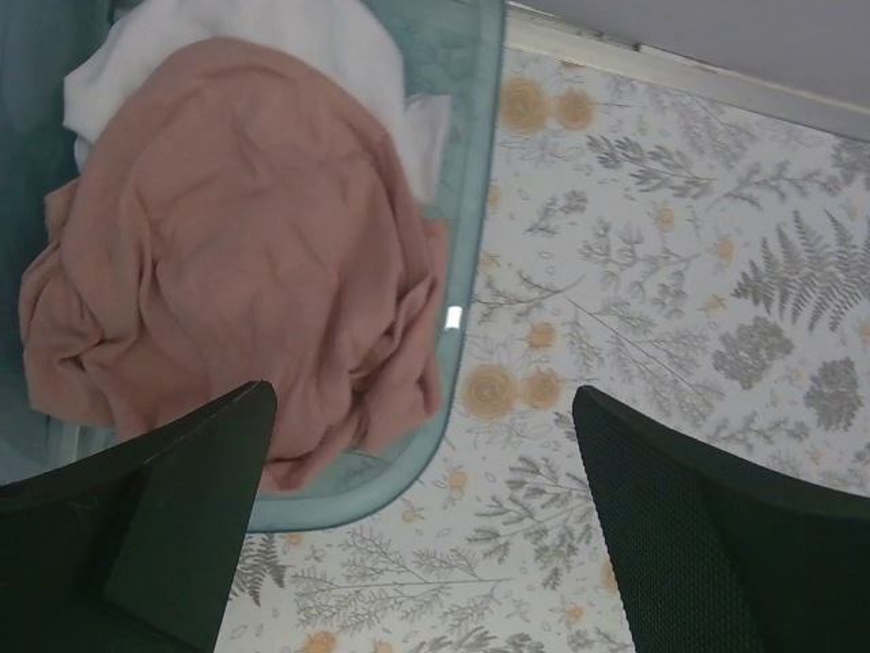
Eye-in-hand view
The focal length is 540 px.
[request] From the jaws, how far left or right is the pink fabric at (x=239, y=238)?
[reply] left by 97 mm
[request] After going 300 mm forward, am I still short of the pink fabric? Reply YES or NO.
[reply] NO
